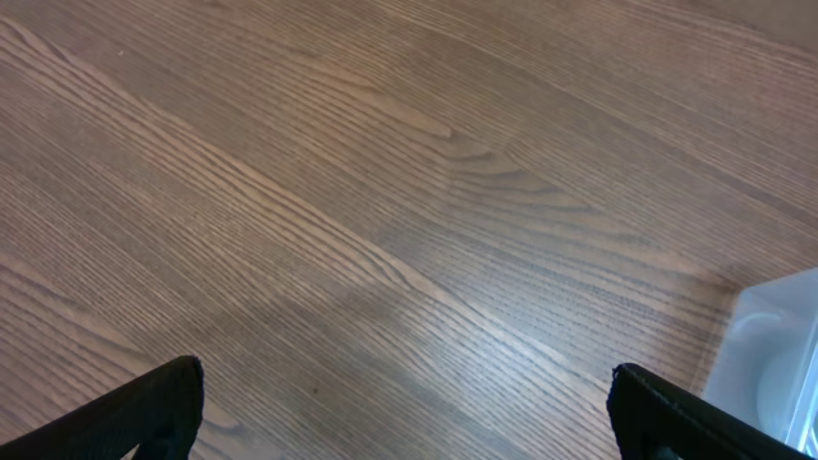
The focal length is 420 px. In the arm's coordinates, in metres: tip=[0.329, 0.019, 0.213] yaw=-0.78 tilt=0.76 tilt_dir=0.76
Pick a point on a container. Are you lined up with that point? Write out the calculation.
Container: at (762, 382)
Where the gripper would land if lowered straight down: (400, 366)
Offset right in the picture ≈ 0.265 m
Offset up in the picture ≈ -0.011 m
Picture right, in the arm's axes = (cos(yaw), sin(yaw)) = (cos(-0.78), sin(-0.78)) = (0.711, -0.703)
Picture up, in the arm's axes = (-sin(yaw), cos(yaw)) = (0.703, 0.711)
Move = offset right · picture right + offset up · picture up = 0.265 · (0.711, -0.703) + (-0.011) · (0.703, 0.711) = (0.181, -0.194) m
Target = tip + move = (0.329, 0.019) + (0.181, -0.194) = (0.510, -0.175) m
Length of the move = √(0.181² + (-0.194)²) = 0.265 m
Lined up (within 0.02 m)? 0.265 ≥ 0.02, so no
